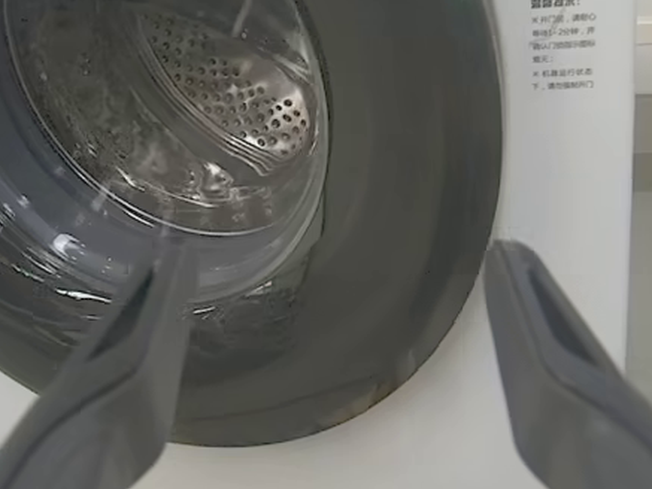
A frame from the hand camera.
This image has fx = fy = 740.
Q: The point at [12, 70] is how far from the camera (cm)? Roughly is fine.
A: 52 centimetres
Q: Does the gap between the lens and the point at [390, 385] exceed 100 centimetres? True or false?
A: false
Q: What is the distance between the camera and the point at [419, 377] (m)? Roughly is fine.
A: 0.48 metres
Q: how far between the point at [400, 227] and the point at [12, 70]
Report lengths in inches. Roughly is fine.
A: 13 inches
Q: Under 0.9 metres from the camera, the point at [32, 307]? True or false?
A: true
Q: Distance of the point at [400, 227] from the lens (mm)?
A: 383 millimetres
